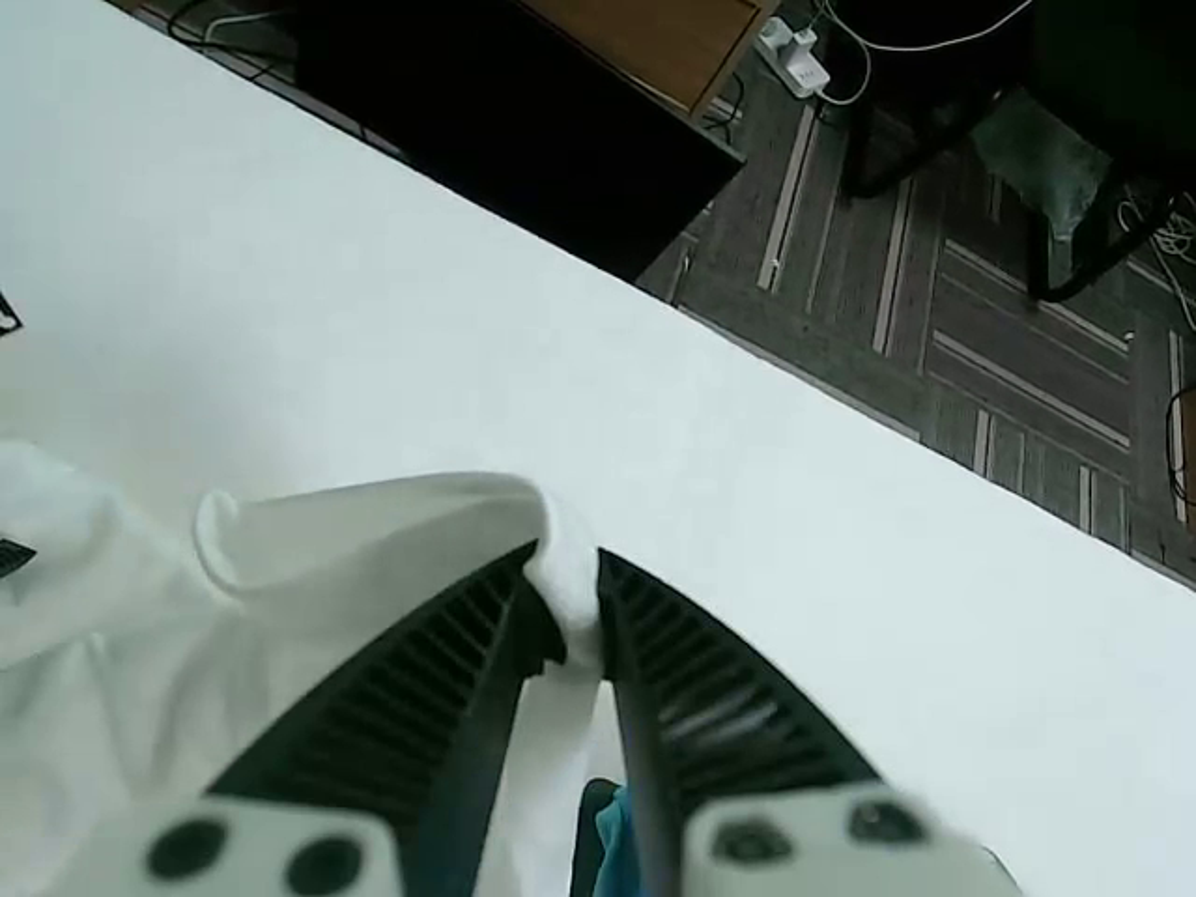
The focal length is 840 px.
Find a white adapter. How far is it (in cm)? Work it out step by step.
Pixel: (795, 42)
Edges: (774, 73), (815, 41)
Size in the image = √((815 - 774)² + (73 - 41)²) = 52 px
Physical size ≈ 10.9 cm
Distance = focal length × physical size / size in the image = 840 × 10.9 / 52 = 176.1 cm
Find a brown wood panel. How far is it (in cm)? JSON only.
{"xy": [653, 38], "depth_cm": 108.3}
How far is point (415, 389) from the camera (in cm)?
33.2
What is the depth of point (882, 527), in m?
0.395
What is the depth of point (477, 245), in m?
0.368
